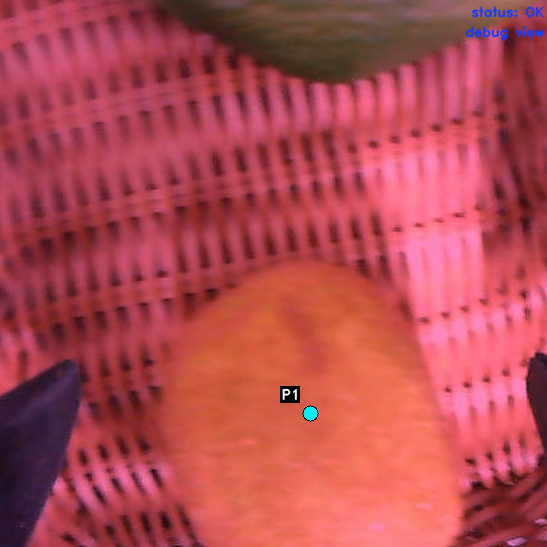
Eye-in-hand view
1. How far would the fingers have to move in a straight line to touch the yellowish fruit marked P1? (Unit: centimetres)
The gap is 1.8 cm.
